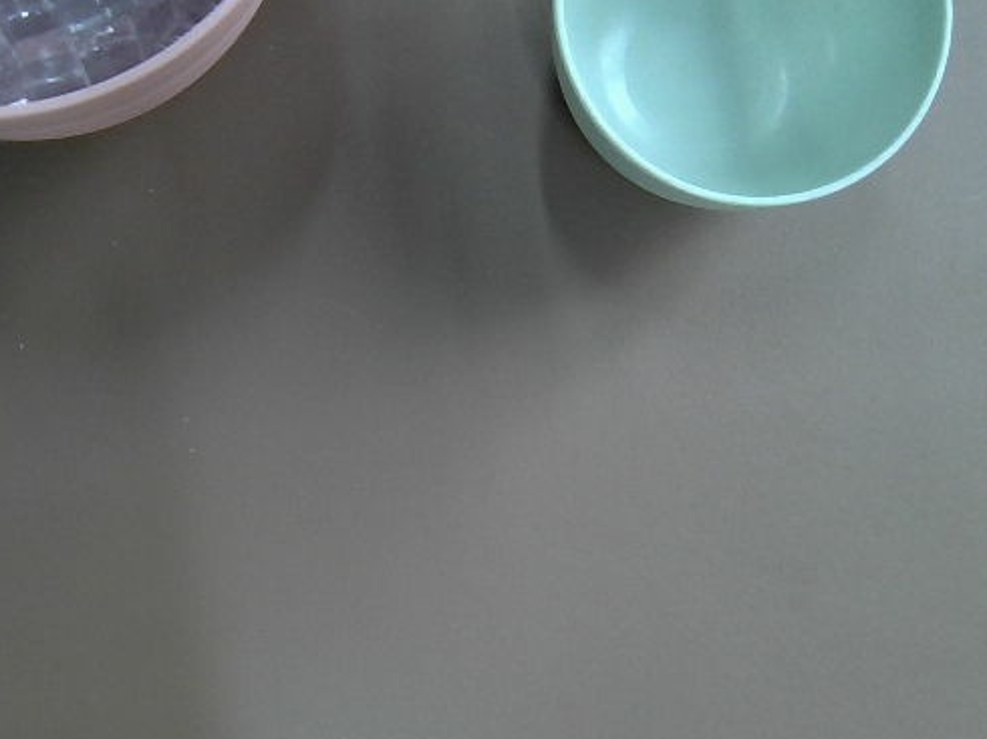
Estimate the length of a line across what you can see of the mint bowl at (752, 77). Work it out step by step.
Actual size: about 12.5 cm
Edge pixels: (560, 85), (939, 85)
Size in pixels = 939 - 560 = 379 px
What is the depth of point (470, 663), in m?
0.356
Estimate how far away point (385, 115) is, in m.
0.359
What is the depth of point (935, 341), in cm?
36.7
